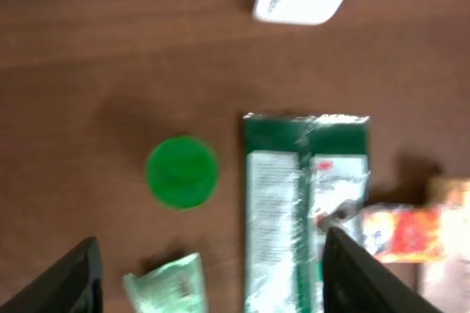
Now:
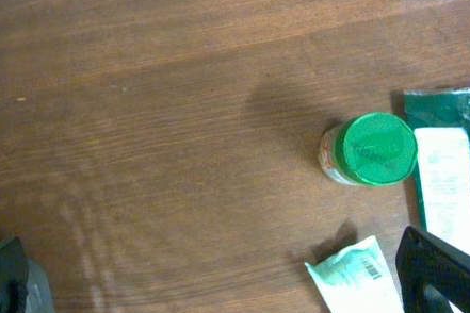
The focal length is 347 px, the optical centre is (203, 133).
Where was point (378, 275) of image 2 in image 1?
[189, 292]
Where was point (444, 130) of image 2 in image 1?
[279, 155]
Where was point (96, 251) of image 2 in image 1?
out of view
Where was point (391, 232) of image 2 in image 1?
[217, 251]
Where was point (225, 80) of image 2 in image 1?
[76, 88]
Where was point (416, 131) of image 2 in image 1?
[252, 154]
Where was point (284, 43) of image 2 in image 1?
[138, 55]
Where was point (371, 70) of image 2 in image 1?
[220, 90]
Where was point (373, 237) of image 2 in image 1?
[195, 255]
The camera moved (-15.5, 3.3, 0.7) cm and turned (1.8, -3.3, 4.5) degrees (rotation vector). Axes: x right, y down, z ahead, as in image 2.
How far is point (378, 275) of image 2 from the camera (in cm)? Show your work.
In image 1: (189, 292)
Lens distortion: small
With the camera's turn undone = (189, 292) rotated by (-1.8, 3.3, -4.5) degrees = (222, 305)
Disparity in x = 222 - 378 = -156 px
Pixels from centre = 222 - 203 = 19 px
Depth = (focal length × move right - pixels from centre × move ahead) / disparity = (347 × (-15.5) - 19 × 0.7) / (-156) = (-5378.5 - 13.3) / (-156) = -5391.8 / (-156) = 34.6 cm
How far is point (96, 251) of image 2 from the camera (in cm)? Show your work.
In image 1: out of view, so can't triangulate
Depth ≈ 38.9 cm
